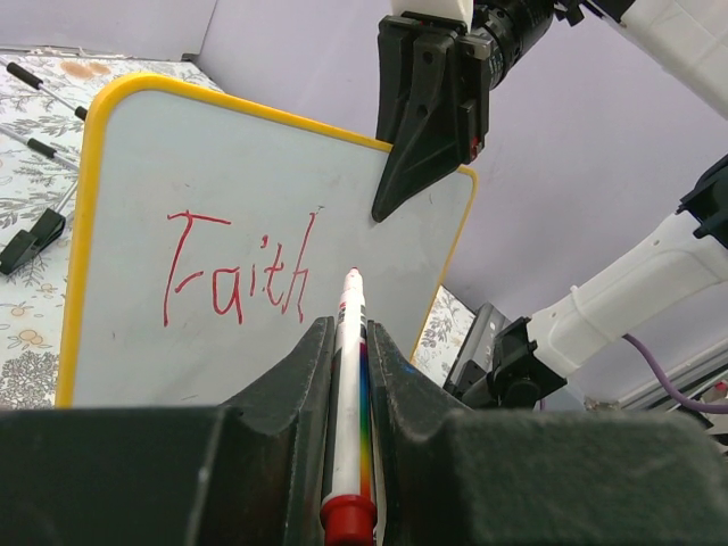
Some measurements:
depth from camera for the board near (205, 148)
Options: 138 millimeters | 209 millimeters | 91 millimeters
209 millimeters
Give me the direct distance from the white marker near (347, 387) to the board near (205, 148).
Options: 150 millimeters | 224 millimeters
150 millimeters
Say which is nearer to the lens: point (66, 380) or the white marker near (347, 387).
Options: the white marker near (347, 387) | point (66, 380)
the white marker near (347, 387)
What's the z-distance of point (646, 283) from the camera?
Options: 82 millimeters | 240 millimeters | 409 millimeters | 141 millimeters
409 millimeters
From this vantage point, how far off is point (617, 468)?
Options: 21 millimeters | 31 millimeters
31 millimeters
Looking at this photo, what's the depth of point (205, 476)?
Options: 99 millimeters | 56 millimeters | 32 millimeters | 176 millimeters
32 millimeters
